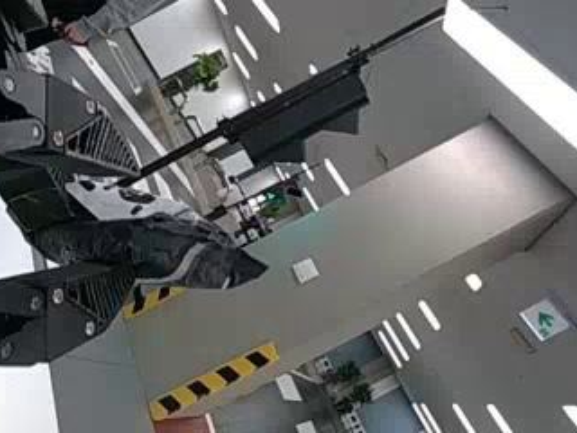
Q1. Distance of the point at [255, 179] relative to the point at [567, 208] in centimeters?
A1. Approximately 805 cm.

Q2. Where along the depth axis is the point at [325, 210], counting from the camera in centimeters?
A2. Approximately 254 cm.

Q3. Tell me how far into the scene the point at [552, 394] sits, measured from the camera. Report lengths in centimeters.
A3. Approximately 376 cm.

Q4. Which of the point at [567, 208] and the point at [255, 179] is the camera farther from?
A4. The point at [255, 179].

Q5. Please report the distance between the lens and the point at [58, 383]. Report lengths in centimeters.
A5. Approximately 162 cm.

